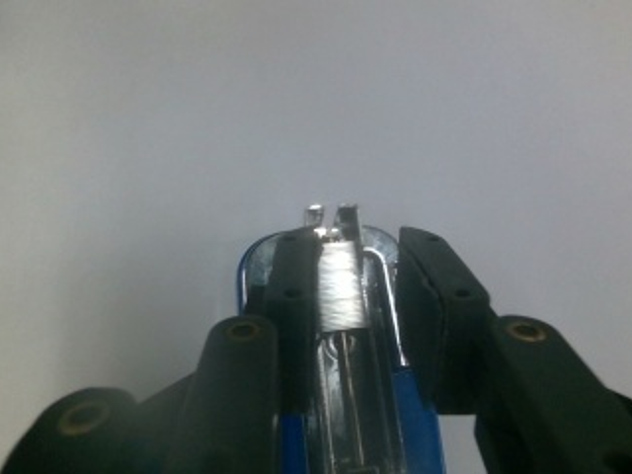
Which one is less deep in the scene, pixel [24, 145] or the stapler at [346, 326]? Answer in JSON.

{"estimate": "stapler at [346, 326]"}

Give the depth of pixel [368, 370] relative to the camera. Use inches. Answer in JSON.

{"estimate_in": 4.0}

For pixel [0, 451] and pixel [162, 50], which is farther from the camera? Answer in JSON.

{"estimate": "pixel [162, 50]"}

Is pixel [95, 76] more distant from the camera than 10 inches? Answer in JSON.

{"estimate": false}

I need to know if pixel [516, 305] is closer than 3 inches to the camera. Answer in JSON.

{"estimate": false}

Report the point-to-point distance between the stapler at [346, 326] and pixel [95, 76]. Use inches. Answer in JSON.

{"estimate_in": 6.2}

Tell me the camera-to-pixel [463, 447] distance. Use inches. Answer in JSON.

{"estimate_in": 5.2}

